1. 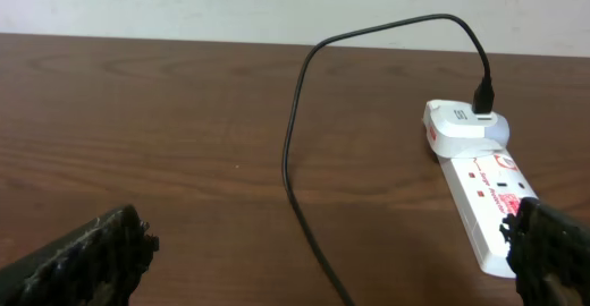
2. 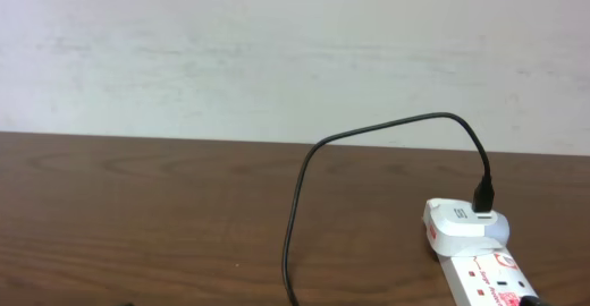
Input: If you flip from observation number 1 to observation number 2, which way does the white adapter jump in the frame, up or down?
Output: down
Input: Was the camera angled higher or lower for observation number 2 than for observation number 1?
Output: higher
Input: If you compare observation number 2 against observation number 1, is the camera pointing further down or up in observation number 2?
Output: up
